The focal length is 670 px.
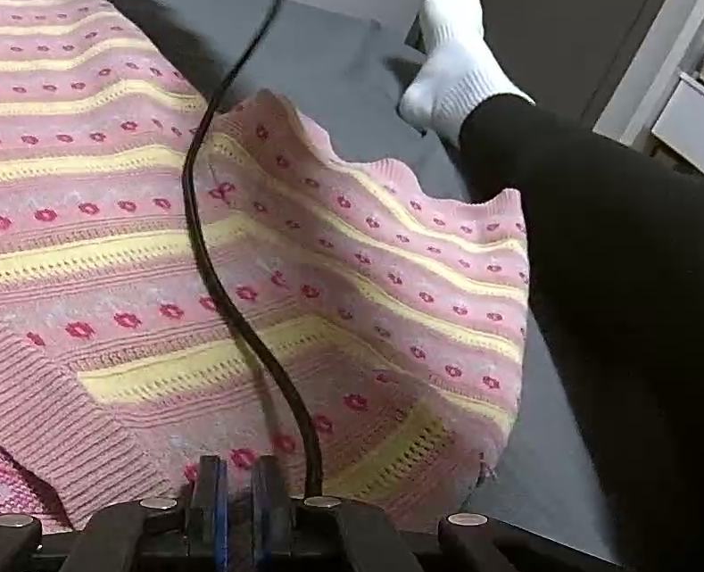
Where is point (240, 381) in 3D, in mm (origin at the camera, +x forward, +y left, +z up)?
(199, 34, -29)

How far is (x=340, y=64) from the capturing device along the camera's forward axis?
59.5 centimetres

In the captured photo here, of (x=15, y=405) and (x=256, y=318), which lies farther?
(x=256, y=318)

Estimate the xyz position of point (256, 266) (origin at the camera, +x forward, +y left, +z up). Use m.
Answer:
(0.256, 0.037, 0.008)

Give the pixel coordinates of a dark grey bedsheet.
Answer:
[243, 14]

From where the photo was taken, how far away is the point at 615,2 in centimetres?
222.6

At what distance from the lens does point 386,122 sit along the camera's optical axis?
512 millimetres

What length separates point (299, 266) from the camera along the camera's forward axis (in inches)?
10.67

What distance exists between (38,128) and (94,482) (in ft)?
0.554

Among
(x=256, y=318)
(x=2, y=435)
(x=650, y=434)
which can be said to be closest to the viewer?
(x=2, y=435)

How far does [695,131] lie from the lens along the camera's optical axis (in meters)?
1.736

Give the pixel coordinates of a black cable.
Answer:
(198, 245)

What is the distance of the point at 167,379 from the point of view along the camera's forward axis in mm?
185

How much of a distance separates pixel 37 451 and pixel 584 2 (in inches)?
104.02

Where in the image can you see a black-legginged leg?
(689,317)

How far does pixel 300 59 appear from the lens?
54.6cm

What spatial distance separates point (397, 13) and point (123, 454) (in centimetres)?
280.1

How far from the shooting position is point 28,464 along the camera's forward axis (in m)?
0.143

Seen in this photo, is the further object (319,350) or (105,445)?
(319,350)
